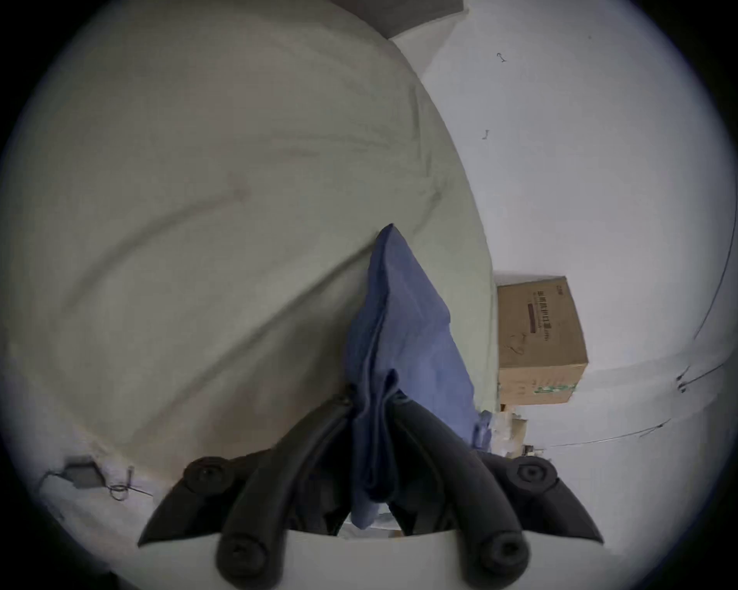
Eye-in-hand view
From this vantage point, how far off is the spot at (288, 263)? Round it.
approximately 12 cm
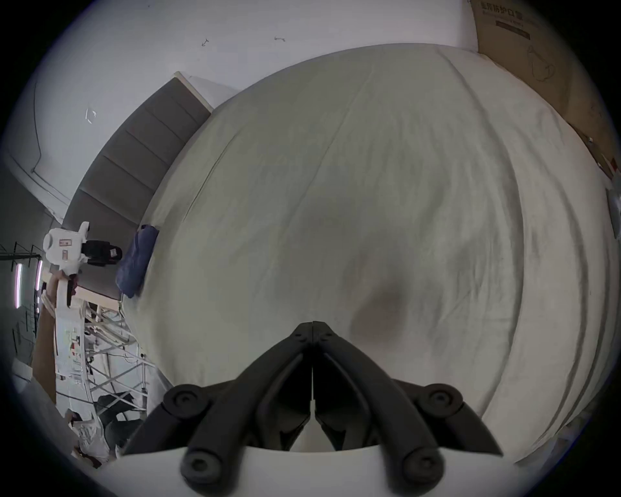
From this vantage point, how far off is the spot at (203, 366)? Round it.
approximately 17 cm
